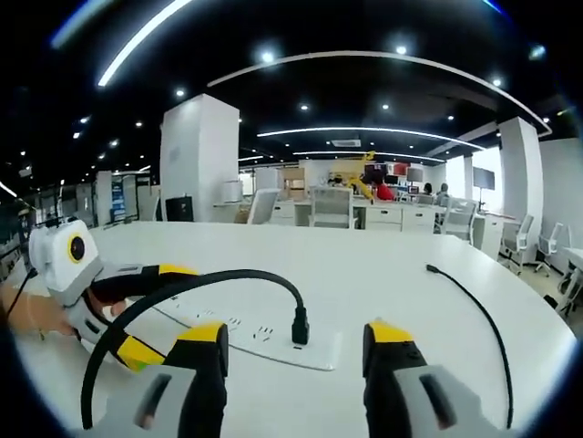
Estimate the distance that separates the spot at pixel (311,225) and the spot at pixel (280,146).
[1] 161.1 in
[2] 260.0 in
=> [1] 161.1 in
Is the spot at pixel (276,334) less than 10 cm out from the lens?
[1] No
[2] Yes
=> [1] No
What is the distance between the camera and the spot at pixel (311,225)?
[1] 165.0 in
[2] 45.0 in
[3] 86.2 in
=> [3] 86.2 in
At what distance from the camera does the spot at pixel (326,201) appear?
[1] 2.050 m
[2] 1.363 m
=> [1] 2.050 m
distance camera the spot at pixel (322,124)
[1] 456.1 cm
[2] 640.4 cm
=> [1] 456.1 cm
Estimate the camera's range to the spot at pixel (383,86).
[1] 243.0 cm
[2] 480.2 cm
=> [1] 243.0 cm
